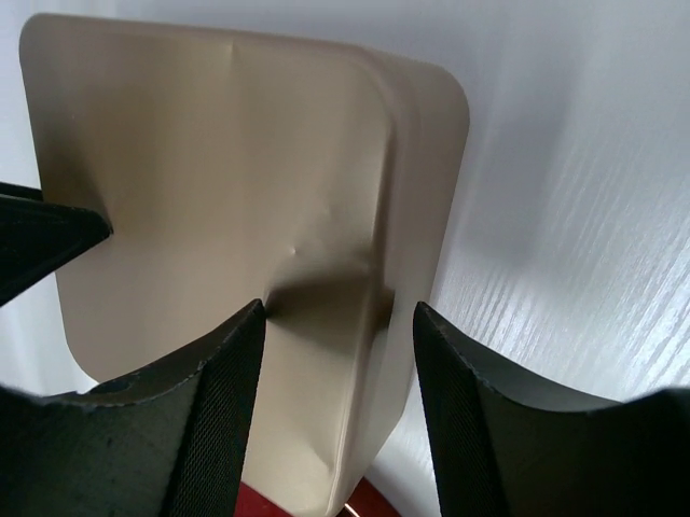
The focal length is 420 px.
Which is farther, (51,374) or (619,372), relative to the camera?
(51,374)

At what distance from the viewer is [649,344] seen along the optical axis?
0.149m

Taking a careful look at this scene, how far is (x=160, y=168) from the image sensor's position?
0.505 feet

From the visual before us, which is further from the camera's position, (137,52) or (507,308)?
(507,308)

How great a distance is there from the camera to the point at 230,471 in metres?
0.102

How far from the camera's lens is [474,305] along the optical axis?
0.178m

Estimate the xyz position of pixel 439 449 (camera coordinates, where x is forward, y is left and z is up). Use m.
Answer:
(0.107, -0.024, -0.049)

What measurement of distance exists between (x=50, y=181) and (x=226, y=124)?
0.118 metres

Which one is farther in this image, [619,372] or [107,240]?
[107,240]

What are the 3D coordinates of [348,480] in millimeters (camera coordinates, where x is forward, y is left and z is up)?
(159, -1, -84)

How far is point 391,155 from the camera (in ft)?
0.357

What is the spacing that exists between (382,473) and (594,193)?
0.589 feet

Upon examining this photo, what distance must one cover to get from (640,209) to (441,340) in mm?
89

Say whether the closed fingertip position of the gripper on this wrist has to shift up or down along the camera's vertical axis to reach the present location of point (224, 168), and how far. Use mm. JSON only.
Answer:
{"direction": "up", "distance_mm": 47}

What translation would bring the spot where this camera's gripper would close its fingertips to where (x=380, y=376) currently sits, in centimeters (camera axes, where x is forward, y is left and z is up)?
(0.2, -1.5, -2.5)

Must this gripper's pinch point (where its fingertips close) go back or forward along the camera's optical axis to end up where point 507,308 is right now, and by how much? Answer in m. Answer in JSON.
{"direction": "forward", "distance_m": 0.022}

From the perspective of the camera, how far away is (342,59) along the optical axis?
0.352ft

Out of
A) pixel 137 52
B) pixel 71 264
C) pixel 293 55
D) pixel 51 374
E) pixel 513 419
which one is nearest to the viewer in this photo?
pixel 513 419

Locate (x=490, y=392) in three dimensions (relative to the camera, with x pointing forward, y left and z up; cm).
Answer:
(7.1, -2.4, -2.3)

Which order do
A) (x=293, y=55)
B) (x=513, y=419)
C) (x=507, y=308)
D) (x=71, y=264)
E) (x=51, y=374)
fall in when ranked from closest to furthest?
(x=513, y=419)
(x=293, y=55)
(x=507, y=308)
(x=71, y=264)
(x=51, y=374)

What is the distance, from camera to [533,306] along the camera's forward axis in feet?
0.544

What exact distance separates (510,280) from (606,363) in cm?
4.6

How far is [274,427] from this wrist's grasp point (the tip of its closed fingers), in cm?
5.4

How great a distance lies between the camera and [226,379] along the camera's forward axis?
98 mm

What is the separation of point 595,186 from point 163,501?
5.99 inches

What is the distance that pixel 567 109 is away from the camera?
0.141m

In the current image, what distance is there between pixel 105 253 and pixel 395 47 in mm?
152
